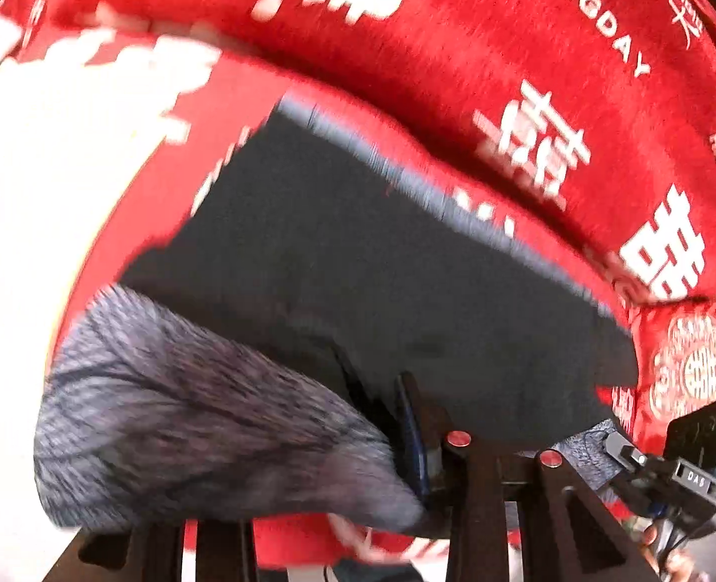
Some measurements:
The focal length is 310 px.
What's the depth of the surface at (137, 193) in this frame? 18.8 centimetres
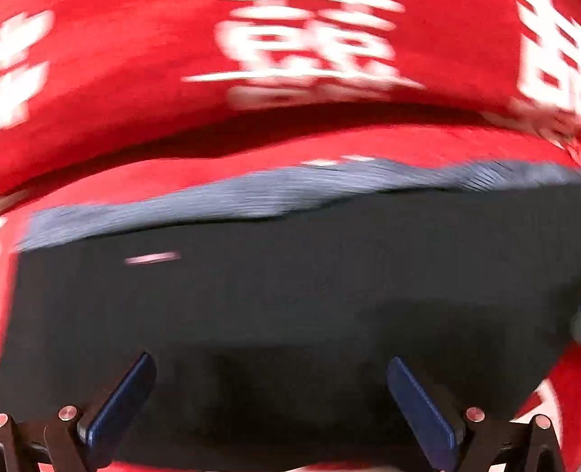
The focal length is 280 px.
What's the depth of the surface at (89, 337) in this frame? 12.4 centimetres
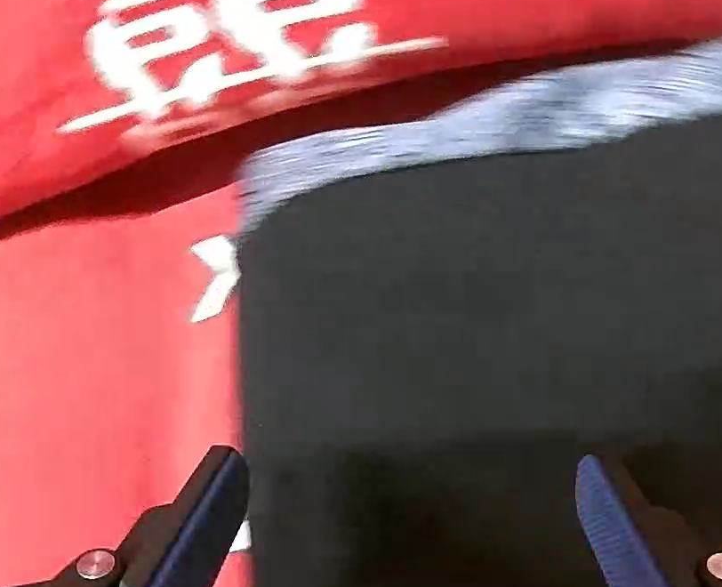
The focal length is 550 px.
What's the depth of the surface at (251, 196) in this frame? 21.0 centimetres
